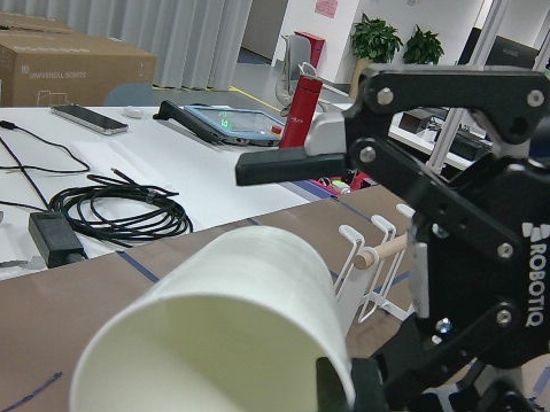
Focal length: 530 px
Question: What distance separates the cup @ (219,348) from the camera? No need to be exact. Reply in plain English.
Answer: The range from the camera to the cup @ (219,348) is 21 centimeters.

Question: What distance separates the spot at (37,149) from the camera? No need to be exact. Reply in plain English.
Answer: The range from the camera to the spot at (37,149) is 107 centimeters.

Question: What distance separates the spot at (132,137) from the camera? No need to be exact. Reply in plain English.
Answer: The range from the camera to the spot at (132,137) is 126 centimeters.

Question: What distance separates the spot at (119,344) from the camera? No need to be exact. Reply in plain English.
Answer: The range from the camera to the spot at (119,344) is 17 centimeters.

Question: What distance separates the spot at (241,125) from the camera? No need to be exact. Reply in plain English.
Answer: The range from the camera to the spot at (241,125) is 147 centimeters.

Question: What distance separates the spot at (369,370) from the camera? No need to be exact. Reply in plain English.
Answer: The range from the camera to the spot at (369,370) is 15 centimeters.

